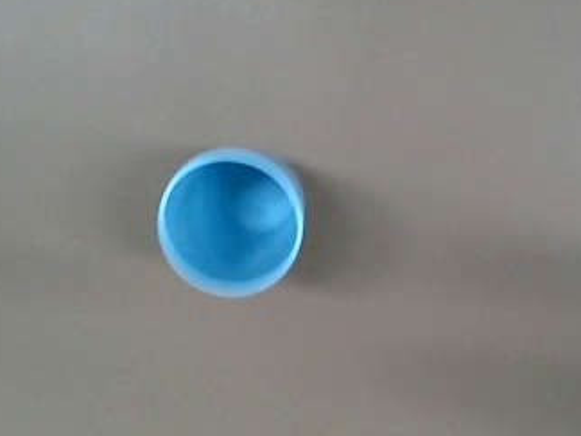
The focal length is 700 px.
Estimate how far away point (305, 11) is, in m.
0.452
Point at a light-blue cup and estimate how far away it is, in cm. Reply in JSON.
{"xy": [230, 216], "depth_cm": 47.9}
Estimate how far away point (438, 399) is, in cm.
51.0
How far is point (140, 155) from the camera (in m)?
0.473
